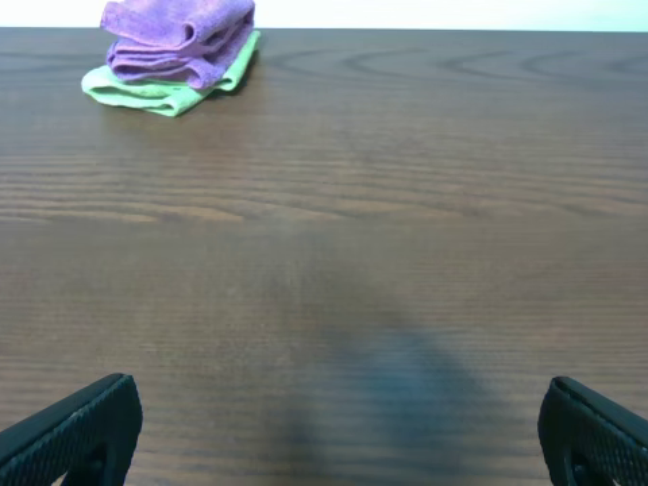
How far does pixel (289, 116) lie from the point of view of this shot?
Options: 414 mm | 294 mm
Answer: 414 mm
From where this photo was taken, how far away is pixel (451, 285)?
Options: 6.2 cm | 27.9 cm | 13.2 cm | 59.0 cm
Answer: 27.9 cm
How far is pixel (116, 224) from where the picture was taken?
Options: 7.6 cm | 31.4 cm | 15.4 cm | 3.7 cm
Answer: 31.4 cm
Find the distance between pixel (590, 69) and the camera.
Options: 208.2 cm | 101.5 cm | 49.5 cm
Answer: 49.5 cm
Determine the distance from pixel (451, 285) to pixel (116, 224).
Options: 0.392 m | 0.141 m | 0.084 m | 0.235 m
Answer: 0.235 m
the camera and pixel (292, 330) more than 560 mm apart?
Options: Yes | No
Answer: No
